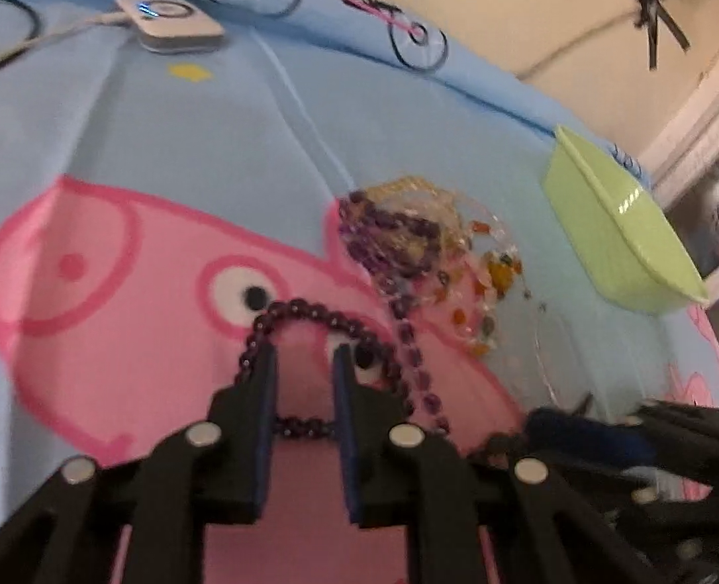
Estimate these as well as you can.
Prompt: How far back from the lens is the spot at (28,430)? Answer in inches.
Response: 3.1 inches

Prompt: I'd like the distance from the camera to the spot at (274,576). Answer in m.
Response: 0.092 meters

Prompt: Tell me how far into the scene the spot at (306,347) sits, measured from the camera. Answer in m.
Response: 0.137 meters

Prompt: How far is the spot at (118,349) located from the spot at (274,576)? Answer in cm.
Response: 8.0 centimeters

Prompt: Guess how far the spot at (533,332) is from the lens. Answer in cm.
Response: 20.1 centimeters

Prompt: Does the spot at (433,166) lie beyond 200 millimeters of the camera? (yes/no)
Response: Yes

